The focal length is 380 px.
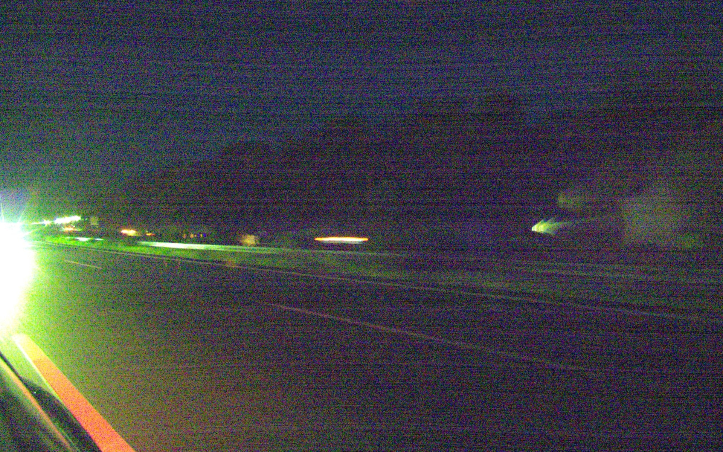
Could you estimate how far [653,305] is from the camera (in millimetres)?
7216

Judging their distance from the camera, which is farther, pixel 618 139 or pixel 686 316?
pixel 618 139

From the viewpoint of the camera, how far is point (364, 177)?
42638 millimetres

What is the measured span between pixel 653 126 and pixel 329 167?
3593cm

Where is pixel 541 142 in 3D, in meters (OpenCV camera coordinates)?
(16.67, -7.20, 33.74)

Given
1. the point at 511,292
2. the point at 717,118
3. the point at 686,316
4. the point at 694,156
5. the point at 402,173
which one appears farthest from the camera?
the point at 402,173

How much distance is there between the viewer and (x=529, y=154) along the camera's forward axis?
33512 mm

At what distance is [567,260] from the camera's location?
1059cm

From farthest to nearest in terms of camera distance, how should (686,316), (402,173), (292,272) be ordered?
(402,173) > (292,272) > (686,316)

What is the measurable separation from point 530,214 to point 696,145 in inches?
462

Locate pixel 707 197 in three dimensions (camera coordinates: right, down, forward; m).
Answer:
(23.79, -1.75, 25.41)

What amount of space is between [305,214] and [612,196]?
35.5m

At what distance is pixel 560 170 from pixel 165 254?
31057mm

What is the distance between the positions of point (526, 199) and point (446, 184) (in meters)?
7.66

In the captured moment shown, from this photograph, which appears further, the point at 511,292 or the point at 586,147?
the point at 586,147

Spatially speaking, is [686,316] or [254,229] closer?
[686,316]

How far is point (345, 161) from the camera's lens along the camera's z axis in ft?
161

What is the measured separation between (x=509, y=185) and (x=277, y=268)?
2471 cm

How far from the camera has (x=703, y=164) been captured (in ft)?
80.1

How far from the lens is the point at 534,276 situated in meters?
9.88

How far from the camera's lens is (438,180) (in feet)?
131

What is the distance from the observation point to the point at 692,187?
25.1 metres

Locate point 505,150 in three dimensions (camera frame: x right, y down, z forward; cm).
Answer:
(1407, -676, 3519)
